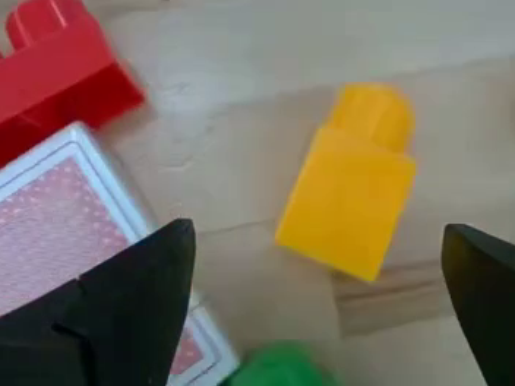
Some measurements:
**Question:** is the small yellow brick seen at column 348, row 196 on the left or right of the robot's hand in this shot? Answer in JSON.
**Answer:** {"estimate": "right"}

**Question:** For the small yellow brick seen at column 348, row 196, the stationary target, which direction must the red-backed playing card be moved horizontally in the image? Answer in JSON.
**Answer:** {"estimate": "right"}

**Question:** Does pushing the gripper 4 centimetres ahead make its fingertips overshoot the red-backed playing card? Answer in JSON.
**Answer:** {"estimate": true}

**Question:** Can you tell me whether moving the gripper 1 centimetre forward would bring its fingertips beyond the small yellow brick seen at column 348, row 196? Answer in JSON.
**Answer:** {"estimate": false}

